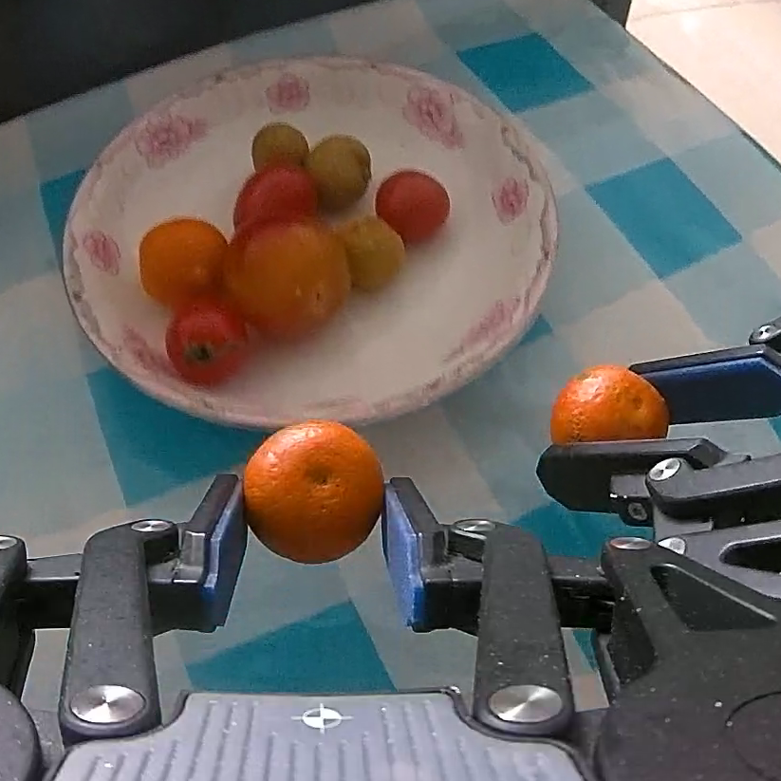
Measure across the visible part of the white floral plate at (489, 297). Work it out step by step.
True span ≈ 17.9 cm
Edges: (63, 250), (556, 235)
Span in pixels = √((556 − 63)² + (250 − 235)²) = 493 px
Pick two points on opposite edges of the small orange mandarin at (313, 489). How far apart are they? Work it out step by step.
True span ≈ 3.1 cm
Edges: (313, 420), (313, 564)
Span in pixels = 564 − 420 = 144 px
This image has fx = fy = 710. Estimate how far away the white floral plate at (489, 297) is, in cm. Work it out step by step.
Depth = focal length × true span / span in pixels = 710 × 17.9 / 493 = 25.8 cm
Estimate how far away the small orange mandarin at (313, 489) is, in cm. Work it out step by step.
Depth = focal length × true span / span in pixels = 710 × 3.1 / 144 = 15.3 cm
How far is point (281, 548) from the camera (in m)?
0.146
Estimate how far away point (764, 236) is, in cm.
28.2
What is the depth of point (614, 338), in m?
0.258
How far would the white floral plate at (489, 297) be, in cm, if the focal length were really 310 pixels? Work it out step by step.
Depth = focal length × true span / span in pixels = 310 × 17.9 / 493 = 11.3 cm
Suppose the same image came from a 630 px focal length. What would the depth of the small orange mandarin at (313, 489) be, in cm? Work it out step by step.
Depth = focal length × true span / span in pixels = 630 × 3.1 / 144 = 13.6 cm
